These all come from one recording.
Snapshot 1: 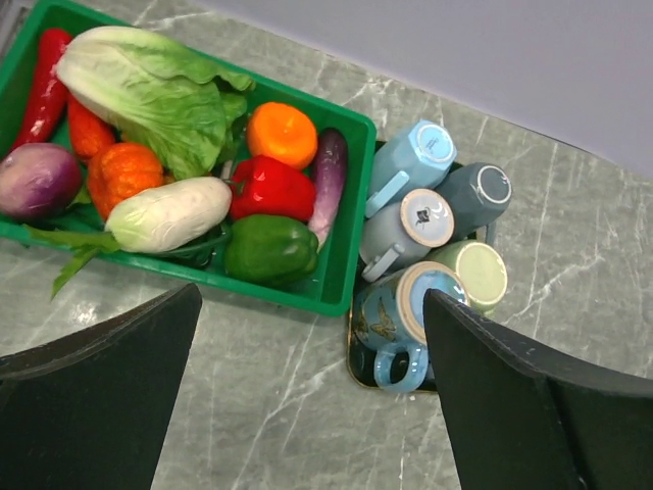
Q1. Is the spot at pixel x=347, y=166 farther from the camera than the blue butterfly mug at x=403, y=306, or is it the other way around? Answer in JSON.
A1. {"answer": "spot at pixel x=347, y=166"}

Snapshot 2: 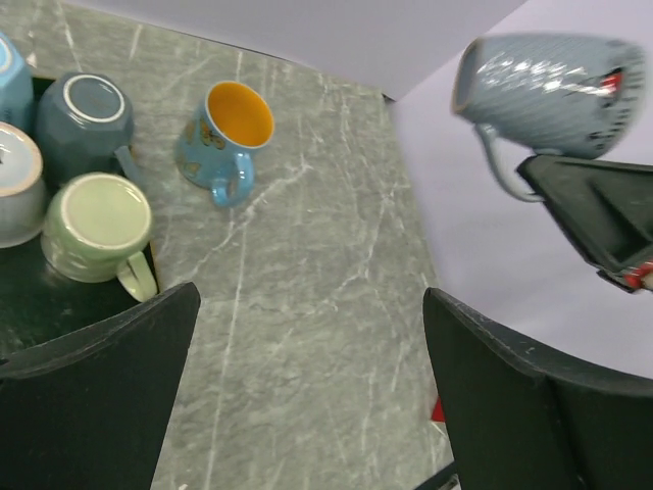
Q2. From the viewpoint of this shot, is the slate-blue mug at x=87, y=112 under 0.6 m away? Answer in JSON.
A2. {"answer": true}

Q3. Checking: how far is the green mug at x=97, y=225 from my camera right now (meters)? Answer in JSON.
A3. {"answer_m": 0.342}

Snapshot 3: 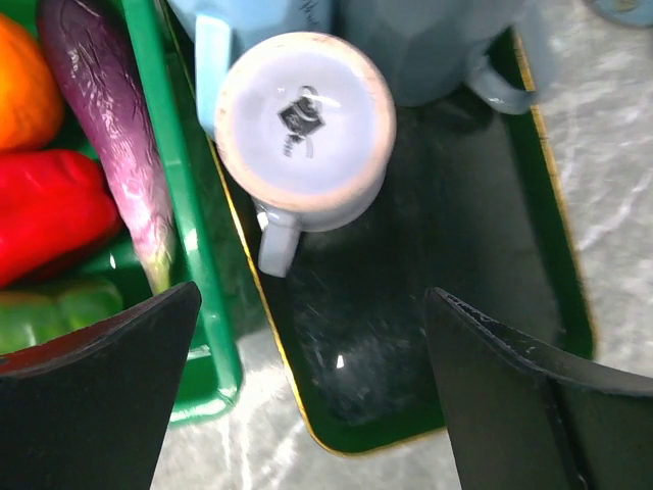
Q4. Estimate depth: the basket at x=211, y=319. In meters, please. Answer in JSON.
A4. {"answer_m": 0.191}

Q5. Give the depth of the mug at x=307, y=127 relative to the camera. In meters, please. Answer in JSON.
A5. {"answer_m": 0.156}

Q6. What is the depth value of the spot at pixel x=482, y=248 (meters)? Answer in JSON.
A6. {"answer_m": 0.249}

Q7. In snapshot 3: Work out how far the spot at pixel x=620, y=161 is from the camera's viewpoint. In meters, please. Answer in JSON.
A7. {"answer_m": 0.249}

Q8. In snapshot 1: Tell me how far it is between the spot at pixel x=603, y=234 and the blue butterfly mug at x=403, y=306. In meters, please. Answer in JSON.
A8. {"answer_m": 0.509}

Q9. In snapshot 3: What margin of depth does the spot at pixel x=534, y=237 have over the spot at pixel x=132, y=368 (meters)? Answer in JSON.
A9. {"answer_m": 0.148}

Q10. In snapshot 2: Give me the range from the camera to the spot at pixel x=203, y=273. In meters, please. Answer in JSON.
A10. {"answer_m": 0.485}

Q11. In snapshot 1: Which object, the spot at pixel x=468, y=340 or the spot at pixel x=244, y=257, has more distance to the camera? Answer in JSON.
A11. {"answer": "spot at pixel x=244, y=257"}

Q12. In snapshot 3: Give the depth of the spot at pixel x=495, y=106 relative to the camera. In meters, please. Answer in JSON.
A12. {"answer_m": 0.223}

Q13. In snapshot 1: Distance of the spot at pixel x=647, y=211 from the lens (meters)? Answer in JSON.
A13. {"answer_m": 0.733}

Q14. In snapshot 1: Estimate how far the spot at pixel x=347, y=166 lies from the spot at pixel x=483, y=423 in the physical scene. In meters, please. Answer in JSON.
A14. {"answer_m": 0.416}

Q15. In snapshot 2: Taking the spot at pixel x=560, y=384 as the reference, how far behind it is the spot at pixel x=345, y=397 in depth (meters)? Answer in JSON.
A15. {"answer_m": 0.491}

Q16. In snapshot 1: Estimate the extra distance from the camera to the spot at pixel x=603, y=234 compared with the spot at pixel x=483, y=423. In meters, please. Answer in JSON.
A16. {"answer_m": 0.582}

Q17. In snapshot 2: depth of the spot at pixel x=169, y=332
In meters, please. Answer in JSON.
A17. {"answer_m": 0.124}

